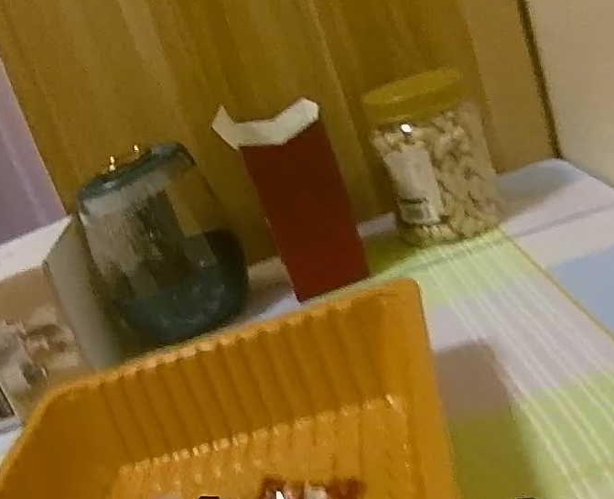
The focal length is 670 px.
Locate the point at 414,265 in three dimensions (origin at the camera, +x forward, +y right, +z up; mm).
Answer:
(571, 90, -13)

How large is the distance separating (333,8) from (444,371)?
37.9 cm

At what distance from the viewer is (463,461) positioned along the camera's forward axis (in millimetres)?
338

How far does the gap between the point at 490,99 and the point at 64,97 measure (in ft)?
1.383

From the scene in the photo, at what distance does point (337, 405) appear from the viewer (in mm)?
416

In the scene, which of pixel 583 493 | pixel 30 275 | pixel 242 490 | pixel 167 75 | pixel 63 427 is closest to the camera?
pixel 583 493

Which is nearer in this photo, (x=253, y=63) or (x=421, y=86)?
(x=421, y=86)

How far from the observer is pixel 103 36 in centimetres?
62.0

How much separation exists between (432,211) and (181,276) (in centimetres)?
21.8

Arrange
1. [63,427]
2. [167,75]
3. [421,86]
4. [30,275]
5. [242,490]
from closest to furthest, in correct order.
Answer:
1. [242,490]
2. [63,427]
3. [30,275]
4. [421,86]
5. [167,75]

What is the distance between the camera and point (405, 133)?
22.03 inches

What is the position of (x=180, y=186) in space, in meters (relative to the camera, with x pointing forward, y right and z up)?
(0.569, -0.106, 0.054)

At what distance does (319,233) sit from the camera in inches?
22.07

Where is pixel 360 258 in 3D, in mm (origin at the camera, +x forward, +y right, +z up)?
(571, 44, -7)

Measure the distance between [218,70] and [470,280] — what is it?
0.313 metres

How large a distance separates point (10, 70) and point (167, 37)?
0.160m

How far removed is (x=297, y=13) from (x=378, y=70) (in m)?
0.097

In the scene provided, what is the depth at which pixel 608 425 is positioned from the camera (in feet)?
1.044

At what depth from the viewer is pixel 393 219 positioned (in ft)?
2.233

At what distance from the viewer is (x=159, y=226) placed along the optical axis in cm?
55.6

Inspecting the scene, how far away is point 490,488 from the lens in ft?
1.023

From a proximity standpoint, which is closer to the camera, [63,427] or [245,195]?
[63,427]

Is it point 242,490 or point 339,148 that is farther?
point 339,148
